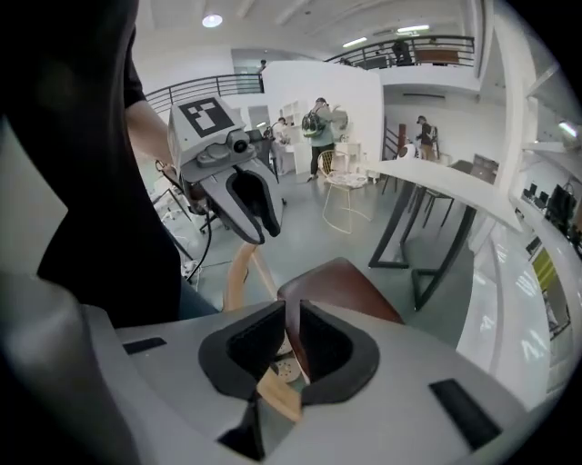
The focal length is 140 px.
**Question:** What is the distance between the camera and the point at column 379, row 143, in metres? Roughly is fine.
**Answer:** 1.94 m

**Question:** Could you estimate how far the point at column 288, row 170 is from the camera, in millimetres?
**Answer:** 3669 mm

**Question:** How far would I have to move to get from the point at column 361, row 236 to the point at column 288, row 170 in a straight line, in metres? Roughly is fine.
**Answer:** 3.11 m

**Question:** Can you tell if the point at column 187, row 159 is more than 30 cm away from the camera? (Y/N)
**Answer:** N

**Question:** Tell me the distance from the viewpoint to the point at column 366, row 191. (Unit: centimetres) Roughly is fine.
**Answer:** 209 cm

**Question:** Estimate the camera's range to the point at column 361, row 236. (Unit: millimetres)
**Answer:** 1269 mm

